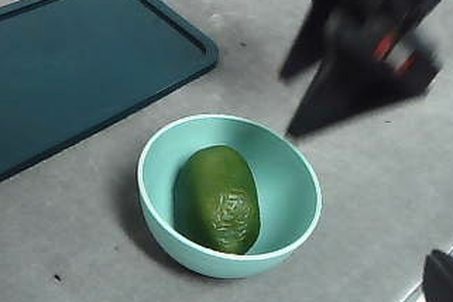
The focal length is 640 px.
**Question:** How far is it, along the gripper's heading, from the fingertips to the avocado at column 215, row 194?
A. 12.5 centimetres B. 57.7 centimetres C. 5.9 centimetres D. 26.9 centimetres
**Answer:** D

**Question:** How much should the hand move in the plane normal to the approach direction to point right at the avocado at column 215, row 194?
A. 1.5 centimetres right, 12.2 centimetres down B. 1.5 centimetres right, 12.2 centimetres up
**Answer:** A

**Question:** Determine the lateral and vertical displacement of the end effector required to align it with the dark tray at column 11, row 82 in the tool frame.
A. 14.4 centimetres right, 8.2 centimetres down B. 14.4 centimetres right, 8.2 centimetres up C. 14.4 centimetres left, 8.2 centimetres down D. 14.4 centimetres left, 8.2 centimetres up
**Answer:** C

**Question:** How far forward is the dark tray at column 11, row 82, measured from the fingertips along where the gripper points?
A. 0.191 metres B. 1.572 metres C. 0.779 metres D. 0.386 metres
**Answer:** D

